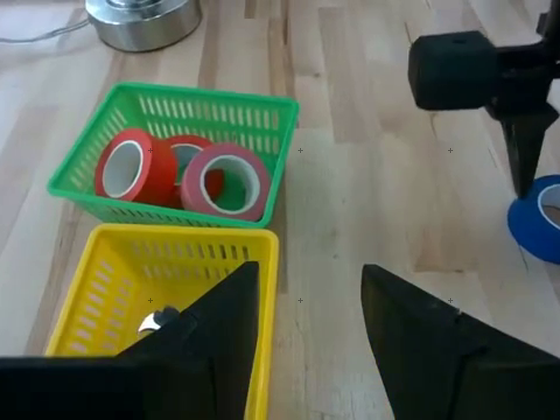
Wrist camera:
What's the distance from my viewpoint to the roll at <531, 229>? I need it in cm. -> Somewhere near 26.0 centimetres.
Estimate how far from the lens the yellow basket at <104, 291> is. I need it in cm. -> That's 22.9 centimetres.
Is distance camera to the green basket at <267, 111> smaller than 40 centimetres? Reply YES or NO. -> YES.
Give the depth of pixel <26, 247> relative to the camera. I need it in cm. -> Looks like 28.8 centimetres.
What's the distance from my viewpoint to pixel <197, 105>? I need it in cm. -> Maybe 29.6 centimetres.
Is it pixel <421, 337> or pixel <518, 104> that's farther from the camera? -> Pixel <518, 104> is deeper.
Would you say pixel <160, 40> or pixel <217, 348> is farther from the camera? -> Pixel <160, 40> is farther.
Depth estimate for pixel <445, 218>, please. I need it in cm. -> The camera is 28.7 centimetres from pixel <445, 218>.
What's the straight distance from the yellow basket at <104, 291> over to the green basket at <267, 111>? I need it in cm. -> I get 16.8 centimetres.
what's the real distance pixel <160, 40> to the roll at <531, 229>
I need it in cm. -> Around 39.1 centimetres.
